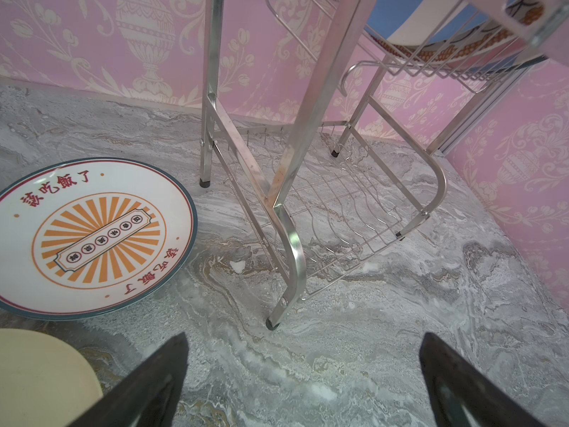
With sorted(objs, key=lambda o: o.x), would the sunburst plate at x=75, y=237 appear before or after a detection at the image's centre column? Before.
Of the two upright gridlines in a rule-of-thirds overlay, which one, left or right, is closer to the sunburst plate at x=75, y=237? Left.
